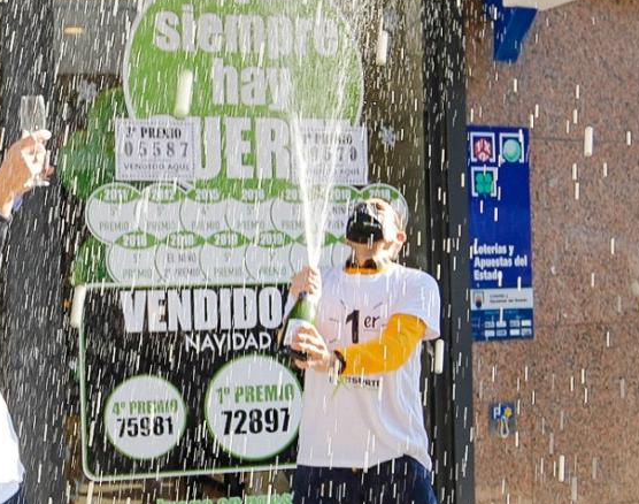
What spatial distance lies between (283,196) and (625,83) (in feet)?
6.29

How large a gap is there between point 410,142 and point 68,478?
2.14m

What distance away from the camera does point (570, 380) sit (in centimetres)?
611

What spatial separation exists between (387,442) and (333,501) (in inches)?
11.7

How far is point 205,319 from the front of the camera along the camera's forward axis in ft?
17.7

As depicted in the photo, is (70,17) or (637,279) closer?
(70,17)

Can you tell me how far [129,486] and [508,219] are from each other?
215cm

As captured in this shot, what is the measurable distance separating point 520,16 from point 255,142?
4.40ft

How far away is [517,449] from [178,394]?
165 cm

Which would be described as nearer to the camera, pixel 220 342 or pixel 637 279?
pixel 220 342

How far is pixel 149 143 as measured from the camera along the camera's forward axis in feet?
17.6

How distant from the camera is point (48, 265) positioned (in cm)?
509

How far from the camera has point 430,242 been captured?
5.77 metres

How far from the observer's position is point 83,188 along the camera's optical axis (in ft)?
17.2

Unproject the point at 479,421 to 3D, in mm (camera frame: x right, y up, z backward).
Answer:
(727, -774, -5805)

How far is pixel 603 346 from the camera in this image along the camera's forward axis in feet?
20.5

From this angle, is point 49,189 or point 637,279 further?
point 637,279

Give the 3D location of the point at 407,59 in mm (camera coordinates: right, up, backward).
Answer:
(387, 860, -5852)

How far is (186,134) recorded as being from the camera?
17.8 feet

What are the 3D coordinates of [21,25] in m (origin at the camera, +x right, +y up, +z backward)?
(-1.20, 0.91, -5.09)

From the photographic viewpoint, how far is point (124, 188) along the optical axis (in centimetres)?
530
